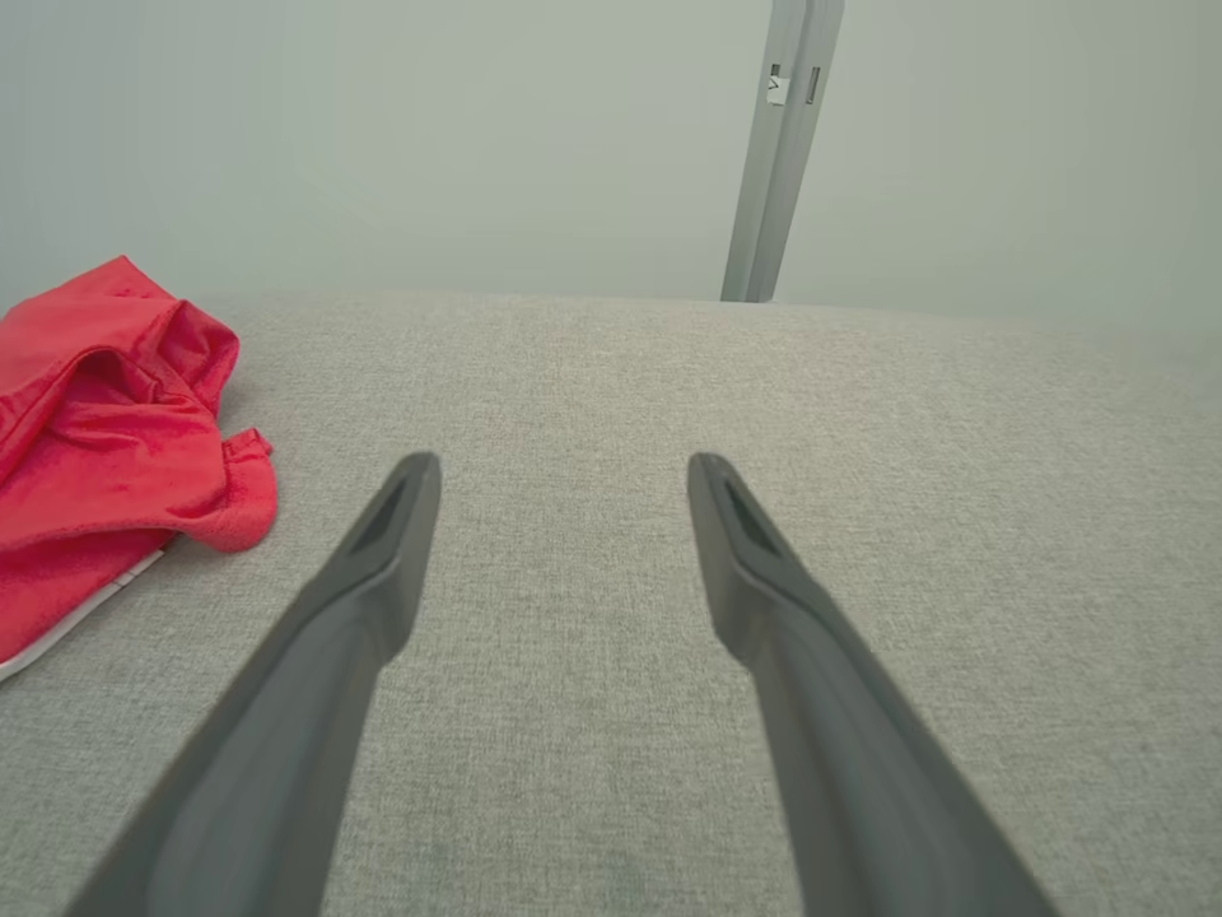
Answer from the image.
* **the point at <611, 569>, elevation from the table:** 0.0 cm
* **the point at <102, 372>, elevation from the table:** 4.1 cm
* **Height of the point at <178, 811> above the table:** 12.5 cm
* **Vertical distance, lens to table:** 18.4 cm
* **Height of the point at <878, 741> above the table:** 12.3 cm
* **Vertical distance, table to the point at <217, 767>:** 12.4 cm
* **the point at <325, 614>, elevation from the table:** 12.2 cm
